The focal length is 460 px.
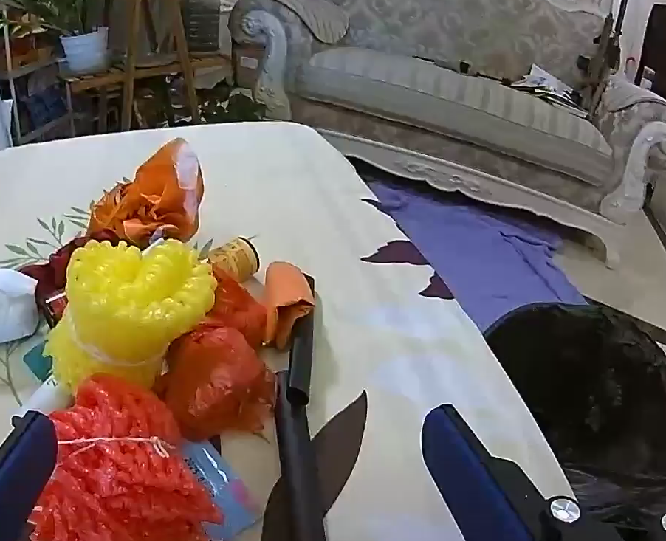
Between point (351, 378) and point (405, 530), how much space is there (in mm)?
80

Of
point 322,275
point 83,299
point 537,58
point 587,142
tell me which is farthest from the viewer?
point 537,58

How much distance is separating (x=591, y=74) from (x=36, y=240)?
2.217m

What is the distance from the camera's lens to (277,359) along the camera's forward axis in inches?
8.61

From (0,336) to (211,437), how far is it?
121mm

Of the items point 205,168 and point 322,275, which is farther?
point 205,168

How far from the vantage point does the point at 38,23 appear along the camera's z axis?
1.098 metres

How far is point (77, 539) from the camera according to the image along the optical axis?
92 millimetres

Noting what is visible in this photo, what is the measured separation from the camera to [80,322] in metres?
0.131

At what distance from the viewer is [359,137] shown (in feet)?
5.666

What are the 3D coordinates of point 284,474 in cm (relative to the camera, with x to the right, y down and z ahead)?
(-1.7, 8.0, 16.6)

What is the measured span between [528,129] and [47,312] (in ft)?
5.384

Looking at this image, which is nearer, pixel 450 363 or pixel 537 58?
pixel 450 363

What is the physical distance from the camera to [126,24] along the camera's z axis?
1185mm

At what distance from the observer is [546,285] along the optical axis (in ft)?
4.694

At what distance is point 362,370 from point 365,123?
1600 millimetres

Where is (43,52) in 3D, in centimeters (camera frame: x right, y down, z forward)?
(-93.5, -77.3, 117.9)

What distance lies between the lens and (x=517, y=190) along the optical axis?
5.339 ft

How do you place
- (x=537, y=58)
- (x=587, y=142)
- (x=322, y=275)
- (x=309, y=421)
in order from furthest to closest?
(x=537, y=58)
(x=587, y=142)
(x=322, y=275)
(x=309, y=421)

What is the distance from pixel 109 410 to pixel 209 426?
0.050 metres

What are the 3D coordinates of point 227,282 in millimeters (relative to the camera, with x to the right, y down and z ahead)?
(-48, 5, 201)

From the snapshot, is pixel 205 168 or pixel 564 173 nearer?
pixel 205 168

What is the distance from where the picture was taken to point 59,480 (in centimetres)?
10.0
